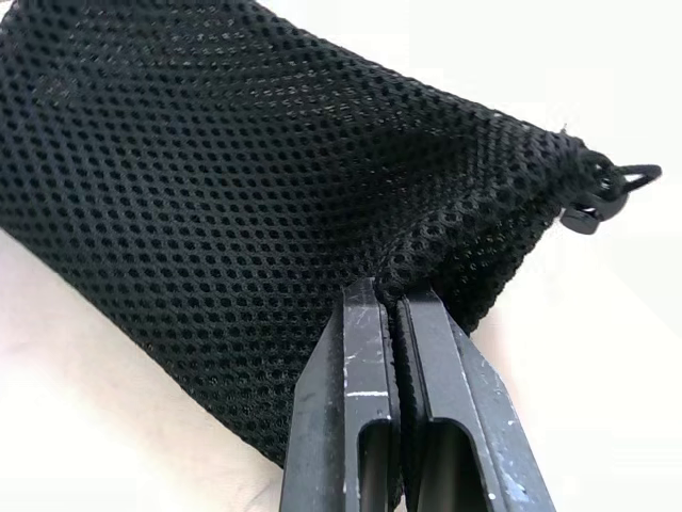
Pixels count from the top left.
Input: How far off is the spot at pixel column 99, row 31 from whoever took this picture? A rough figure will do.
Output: 5 inches
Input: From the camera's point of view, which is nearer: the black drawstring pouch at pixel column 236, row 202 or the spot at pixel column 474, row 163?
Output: The spot at pixel column 474, row 163
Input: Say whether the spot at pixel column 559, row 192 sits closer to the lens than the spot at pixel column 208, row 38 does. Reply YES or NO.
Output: YES
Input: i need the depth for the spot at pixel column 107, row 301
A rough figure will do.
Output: 4 inches
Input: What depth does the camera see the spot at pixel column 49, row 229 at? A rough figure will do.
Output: 4 inches
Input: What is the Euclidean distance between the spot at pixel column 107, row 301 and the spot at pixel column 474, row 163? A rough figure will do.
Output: 4 inches
